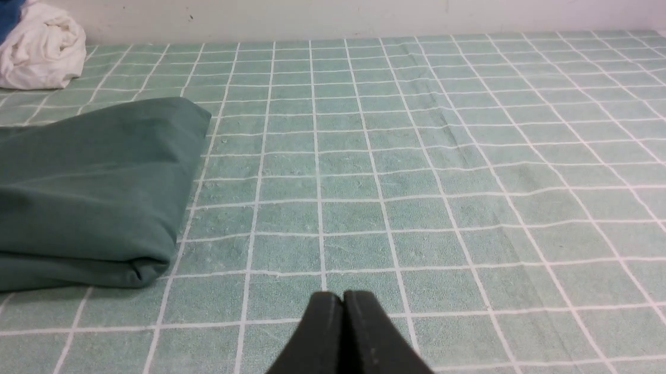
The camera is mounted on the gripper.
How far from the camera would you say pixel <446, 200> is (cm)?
42.4cm.
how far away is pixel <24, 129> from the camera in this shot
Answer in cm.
53.2cm.
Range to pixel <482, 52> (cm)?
70.0cm.
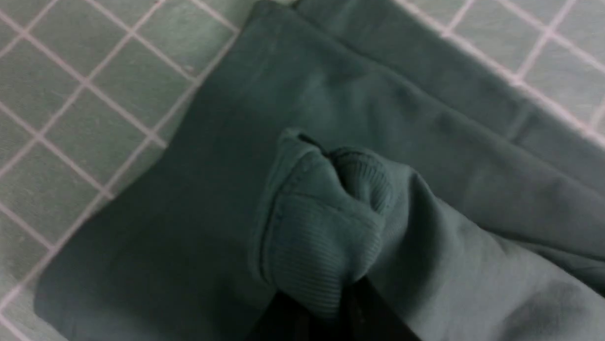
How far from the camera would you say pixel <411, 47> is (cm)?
27.3cm.
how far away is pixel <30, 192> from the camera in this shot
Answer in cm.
25.5cm.
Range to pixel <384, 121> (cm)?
25.9cm.
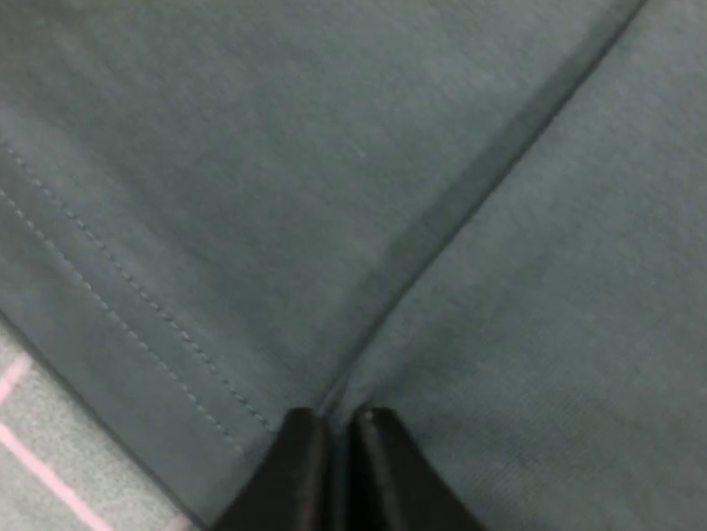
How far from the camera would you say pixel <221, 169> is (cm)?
11.8cm.
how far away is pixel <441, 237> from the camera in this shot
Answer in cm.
11.6cm.
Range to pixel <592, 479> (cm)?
11.4cm.
